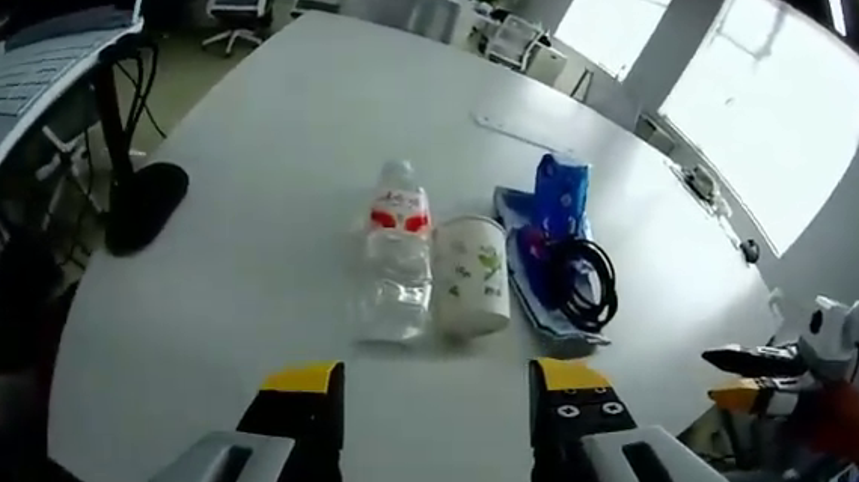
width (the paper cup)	5.4 cm
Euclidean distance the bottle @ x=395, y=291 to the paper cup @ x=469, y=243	6.9 cm
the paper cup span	9.5 cm
